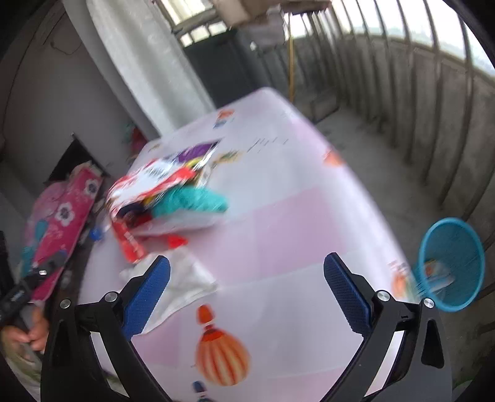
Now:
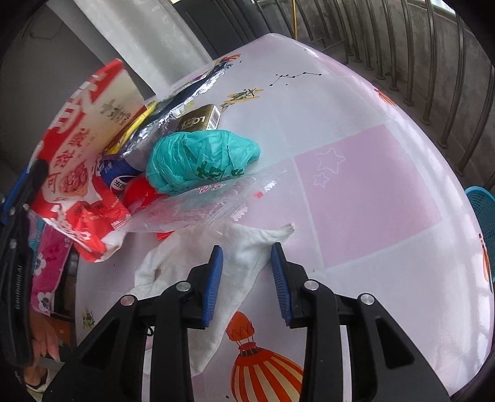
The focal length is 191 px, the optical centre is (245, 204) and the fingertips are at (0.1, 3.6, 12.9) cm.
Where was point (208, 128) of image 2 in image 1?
[198, 185]
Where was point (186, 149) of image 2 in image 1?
[179, 198]
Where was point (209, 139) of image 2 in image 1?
[195, 192]
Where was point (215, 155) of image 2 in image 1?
[196, 203]
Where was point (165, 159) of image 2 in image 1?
[164, 204]
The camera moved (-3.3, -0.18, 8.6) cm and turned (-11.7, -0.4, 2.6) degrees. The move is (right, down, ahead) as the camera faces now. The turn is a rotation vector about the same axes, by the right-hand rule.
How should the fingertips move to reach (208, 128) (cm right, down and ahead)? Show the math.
Same point in image 1: (198, 185)
Lens distortion: too large to triangulate
Estimated depth ≈ 20.7 cm
Right of the camera ≈ -4.2 cm
Down from the camera ≈ -8.8 cm
Offset = (right, down, depth) - fingertips = (-4.2, -8.8, 20.7) - (0.1, 3.6, 12.9) = (-4.3, -12.4, 7.8) cm
Is that point where the fingertips would close? no
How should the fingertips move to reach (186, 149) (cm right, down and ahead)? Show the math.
Same point in image 1: (179, 198)
Lens distortion: too large to triangulate
Estimated depth ≈ 14.7 cm
Right of the camera ≈ -4.8 cm
Down from the camera ≈ -4.5 cm
Offset = (right, down, depth) - fingertips = (-4.8, -4.5, 14.7) - (0.1, 3.6, 12.9) = (-4.9, -8.1, 1.8) cm
Is that point where the fingertips would close? no
